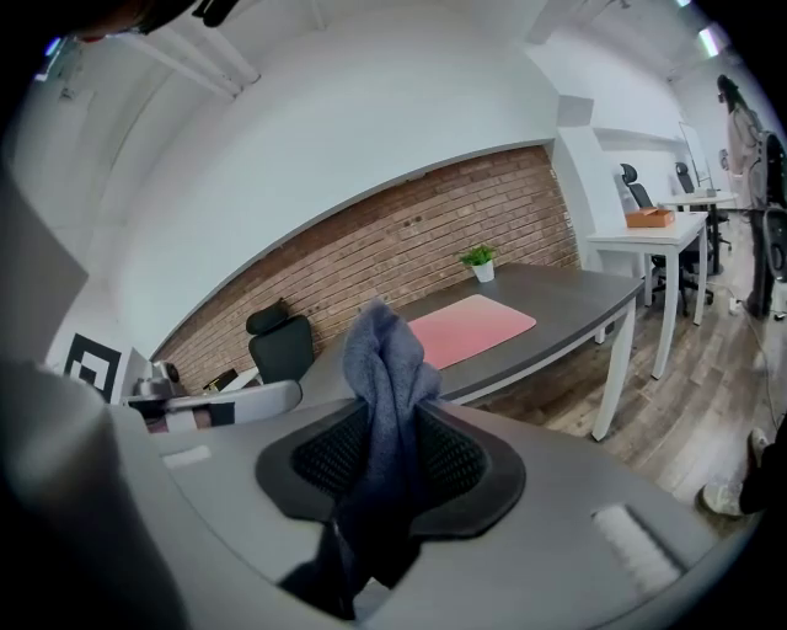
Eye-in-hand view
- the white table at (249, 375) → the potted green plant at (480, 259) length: 1748 millimetres
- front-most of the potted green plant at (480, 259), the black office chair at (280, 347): the potted green plant
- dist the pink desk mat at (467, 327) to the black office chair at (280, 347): 1101 millimetres
